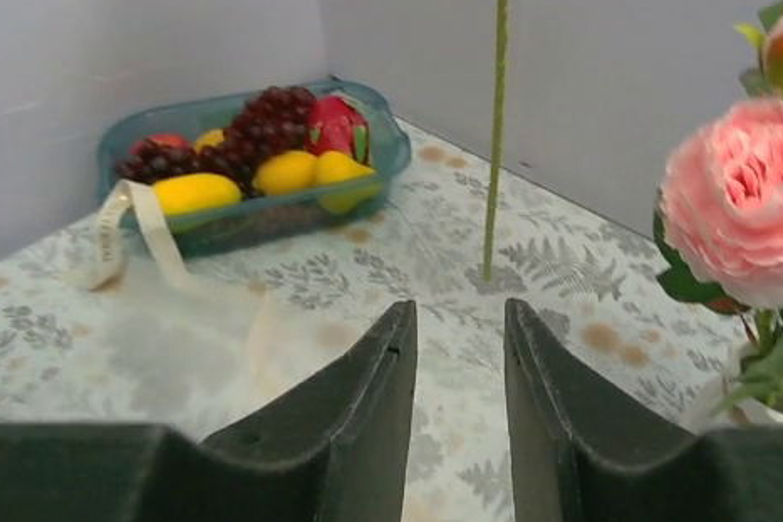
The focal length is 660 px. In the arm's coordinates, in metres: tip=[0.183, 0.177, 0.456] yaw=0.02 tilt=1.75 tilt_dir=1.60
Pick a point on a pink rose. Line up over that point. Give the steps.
Pink rose: pixel (772, 195)
Where the gripper would land: below the image
Gap right in the image ≈ 0.107 m
Gap up in the image ≈ 0.077 m
Image right, in the arm's axes = (cos(yaw), sin(yaw)) = (cos(0.02), sin(0.02)) = (1.000, 0.020)
Image up, in the arm's axes = (-sin(yaw), cos(yaw)) = (-0.020, 1.000)
Move = gap right × image right + gap up × image up = 0.107 × (1.000, 0.020) + 0.077 × (-0.020, 1.000) = (0.105, 0.079) m
Goal = tip + move = (0.183, 0.177) + (0.105, 0.079) = (0.288, 0.256) m
Length of the move = √(0.105² + 0.079²) = 0.131 m
Lined up already (within 0.02 m)? 0.131 ≥ 0.02, so no
